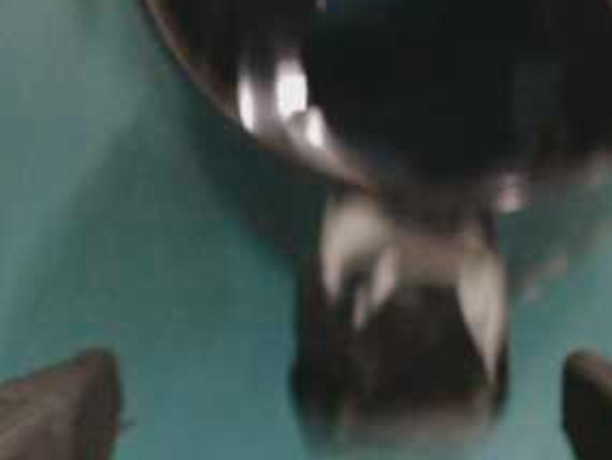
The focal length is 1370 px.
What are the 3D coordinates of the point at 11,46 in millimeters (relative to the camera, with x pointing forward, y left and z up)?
(214, 45, 28)

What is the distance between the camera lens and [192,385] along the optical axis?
198mm

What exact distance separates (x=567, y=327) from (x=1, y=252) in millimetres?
84

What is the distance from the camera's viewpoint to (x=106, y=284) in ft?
0.665

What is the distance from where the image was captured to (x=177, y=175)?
20.6 centimetres

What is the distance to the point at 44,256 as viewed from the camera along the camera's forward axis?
0.204 m

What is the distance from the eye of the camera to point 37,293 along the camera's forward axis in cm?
20.3

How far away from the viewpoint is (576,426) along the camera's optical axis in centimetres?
15.9

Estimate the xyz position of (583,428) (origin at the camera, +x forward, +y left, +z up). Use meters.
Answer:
(0.156, -0.032, -0.023)

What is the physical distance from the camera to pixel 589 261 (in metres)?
0.201

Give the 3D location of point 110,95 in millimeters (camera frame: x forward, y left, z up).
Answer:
(211, 30, 20)

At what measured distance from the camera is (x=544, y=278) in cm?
20.0

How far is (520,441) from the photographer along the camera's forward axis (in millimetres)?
194
